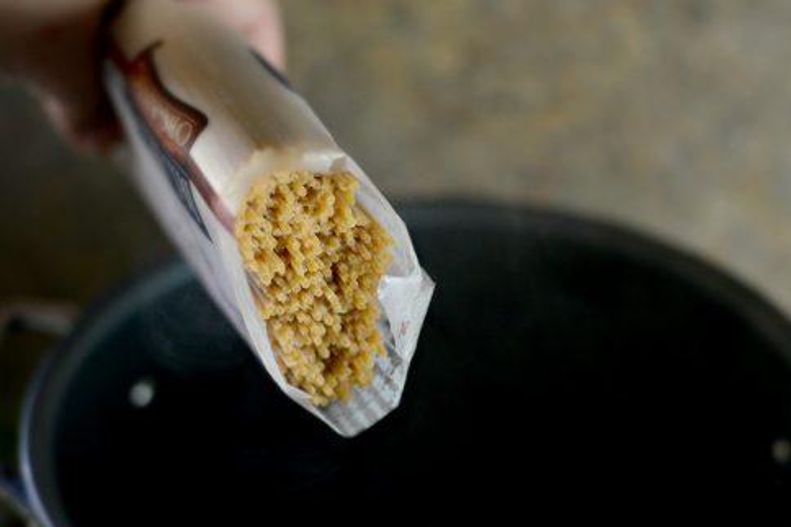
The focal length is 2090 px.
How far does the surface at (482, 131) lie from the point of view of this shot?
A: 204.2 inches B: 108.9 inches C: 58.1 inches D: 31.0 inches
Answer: D
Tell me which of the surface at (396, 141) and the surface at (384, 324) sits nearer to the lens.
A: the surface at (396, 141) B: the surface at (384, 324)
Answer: B
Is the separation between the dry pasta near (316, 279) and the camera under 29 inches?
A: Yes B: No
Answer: A
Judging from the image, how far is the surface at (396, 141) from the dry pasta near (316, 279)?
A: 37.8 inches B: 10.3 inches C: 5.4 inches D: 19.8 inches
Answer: B
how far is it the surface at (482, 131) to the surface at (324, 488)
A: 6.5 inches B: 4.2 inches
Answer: A
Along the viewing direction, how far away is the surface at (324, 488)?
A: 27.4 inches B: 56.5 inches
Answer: A
